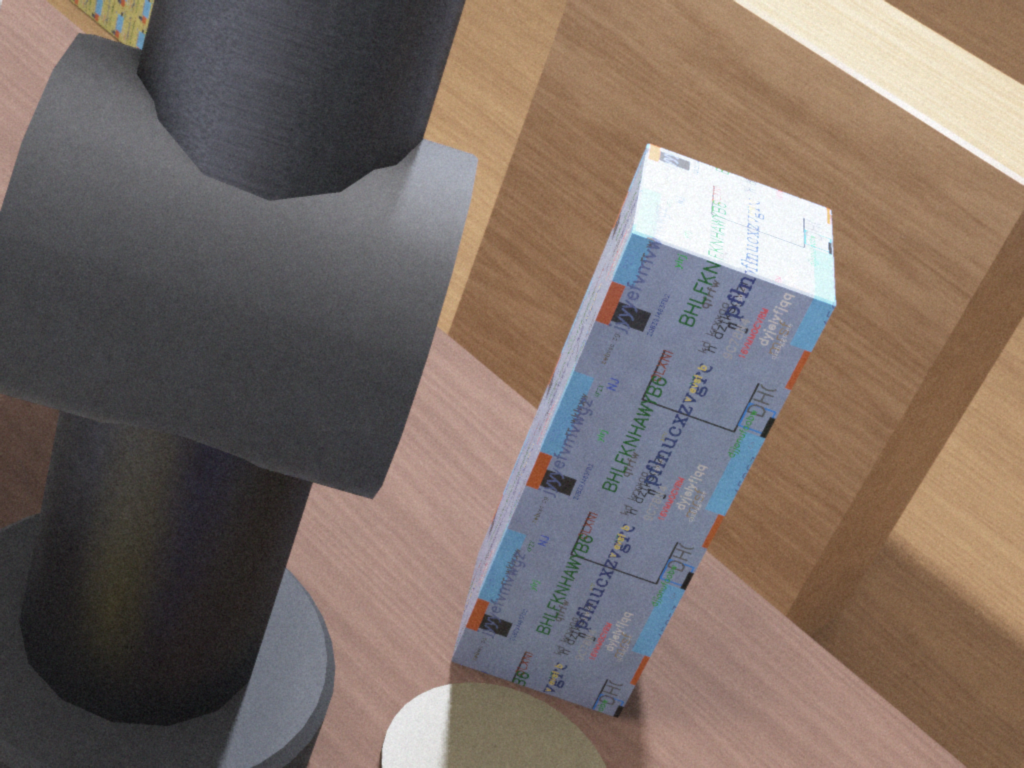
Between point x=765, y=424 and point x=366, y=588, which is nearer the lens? point x=765, y=424
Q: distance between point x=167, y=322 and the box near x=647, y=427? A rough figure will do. 20 centimetres
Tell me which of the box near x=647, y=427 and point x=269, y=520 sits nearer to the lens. point x=269, y=520
